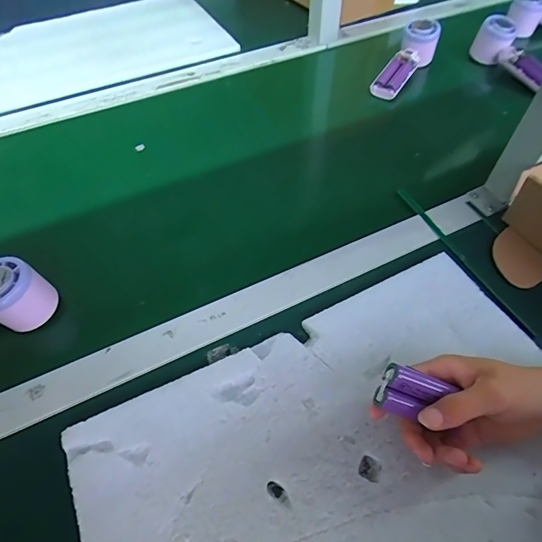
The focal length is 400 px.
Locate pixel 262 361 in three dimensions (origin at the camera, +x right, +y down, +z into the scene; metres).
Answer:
(-0.008, 0.083, 0.362)

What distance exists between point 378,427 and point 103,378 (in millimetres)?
244

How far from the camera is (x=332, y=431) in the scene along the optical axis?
0.328m

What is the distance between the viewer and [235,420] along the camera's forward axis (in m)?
0.333

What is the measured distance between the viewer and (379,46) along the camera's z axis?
0.758 m

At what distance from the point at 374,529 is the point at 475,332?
0.652 feet

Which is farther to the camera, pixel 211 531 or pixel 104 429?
pixel 104 429

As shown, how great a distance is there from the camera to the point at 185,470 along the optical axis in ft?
1.015

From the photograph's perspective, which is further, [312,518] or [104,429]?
[104,429]

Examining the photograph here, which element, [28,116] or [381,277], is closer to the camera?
[381,277]

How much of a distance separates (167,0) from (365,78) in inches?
17.21

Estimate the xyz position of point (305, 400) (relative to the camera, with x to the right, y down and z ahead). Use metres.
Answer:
(0.030, 0.111, 0.343)

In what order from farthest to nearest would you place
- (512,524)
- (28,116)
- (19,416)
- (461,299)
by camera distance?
(28,116) → (461,299) → (19,416) → (512,524)

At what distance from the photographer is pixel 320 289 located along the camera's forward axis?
0.421m

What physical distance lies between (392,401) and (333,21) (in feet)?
2.136

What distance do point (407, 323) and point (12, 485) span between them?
14.10 inches

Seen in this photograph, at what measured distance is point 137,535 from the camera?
285 millimetres

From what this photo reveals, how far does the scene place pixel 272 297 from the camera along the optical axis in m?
0.415

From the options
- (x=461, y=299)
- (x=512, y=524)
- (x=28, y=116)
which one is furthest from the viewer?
(x=28, y=116)

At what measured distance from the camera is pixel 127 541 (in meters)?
0.284

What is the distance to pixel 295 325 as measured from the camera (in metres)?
0.390

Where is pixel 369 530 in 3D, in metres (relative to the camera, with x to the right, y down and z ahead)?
(0.072, 0.189, 0.289)

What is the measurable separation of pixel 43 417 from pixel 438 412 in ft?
1.053
